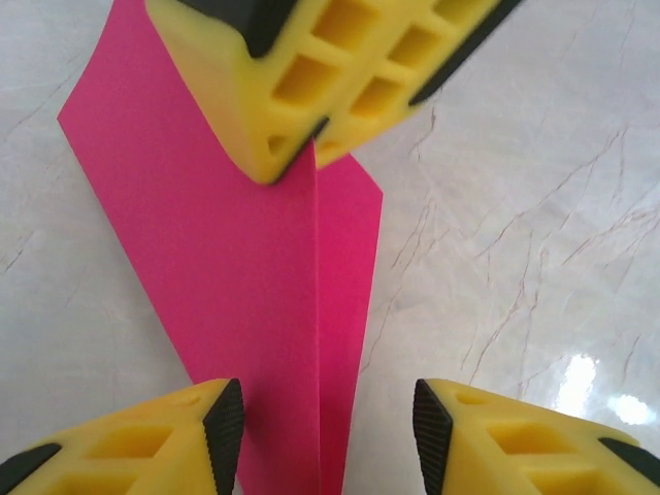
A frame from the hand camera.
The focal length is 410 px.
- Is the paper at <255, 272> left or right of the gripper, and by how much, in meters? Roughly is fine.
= left by 0.02
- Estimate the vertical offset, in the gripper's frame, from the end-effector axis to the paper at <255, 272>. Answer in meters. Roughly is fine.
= up by 0.02
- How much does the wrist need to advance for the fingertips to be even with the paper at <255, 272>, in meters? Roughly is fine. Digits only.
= 0.02
